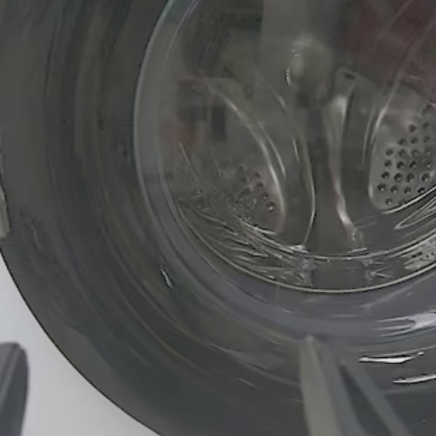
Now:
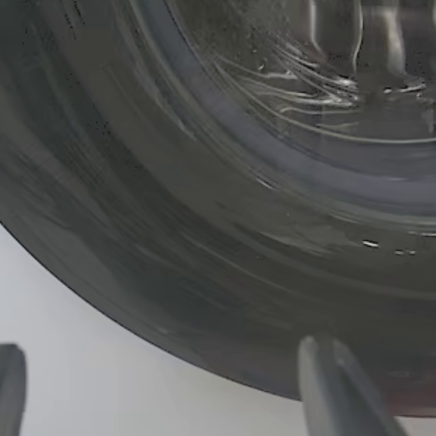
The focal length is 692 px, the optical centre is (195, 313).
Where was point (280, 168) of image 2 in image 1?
[243, 309]
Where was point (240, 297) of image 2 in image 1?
[215, 396]
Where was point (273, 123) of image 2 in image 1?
[240, 274]
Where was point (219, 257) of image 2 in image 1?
[200, 368]
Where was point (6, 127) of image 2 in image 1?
[65, 281]
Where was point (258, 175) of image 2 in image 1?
[228, 314]
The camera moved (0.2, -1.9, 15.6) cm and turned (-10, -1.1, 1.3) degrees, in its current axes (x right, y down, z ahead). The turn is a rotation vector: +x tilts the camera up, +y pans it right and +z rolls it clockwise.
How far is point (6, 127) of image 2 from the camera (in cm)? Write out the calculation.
Match in image 1: (65, 281)
Lens distortion: small
Corrected for the turn = (65, 281) rotated by (10, 1.1, -1.3) degrees = (74, 161)
Disparity in x = 74 - 6 = 68 px
Pixels from centre = 74 - 195 = -121 px
Depth = (focal length * move right - pixels from centre * move ahead) / disparity = (692 * 0.2 - (-121) * 15.6) / 68 = (138.4 - (-1887.6)) / 68 = 2026 / 68 = 29.8 cm
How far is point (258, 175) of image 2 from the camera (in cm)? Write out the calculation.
Match in image 1: (228, 314)
Lens distortion: small
Corrected for the turn = (228, 314) rotated by (10, 1.1, -1.3) degrees = (241, 191)
Disparity in x = 241 - 258 = -17 px
Pixels from centre = 241 - 195 = 46 px
Depth = (focal length * move right - pixels from centre * move ahead) / disparity = (692 * 0.2 - 46 * 15.6) / (-17) = (138.4 - 717.6) / (-17) = -579.2 / (-17) = 34.1 cm
